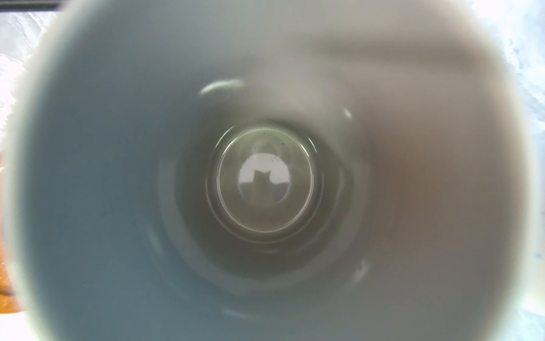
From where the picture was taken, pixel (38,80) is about 61 mm away.
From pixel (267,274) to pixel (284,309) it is 58 mm.
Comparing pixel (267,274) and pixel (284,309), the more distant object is pixel (267,274).
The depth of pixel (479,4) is 209 mm.
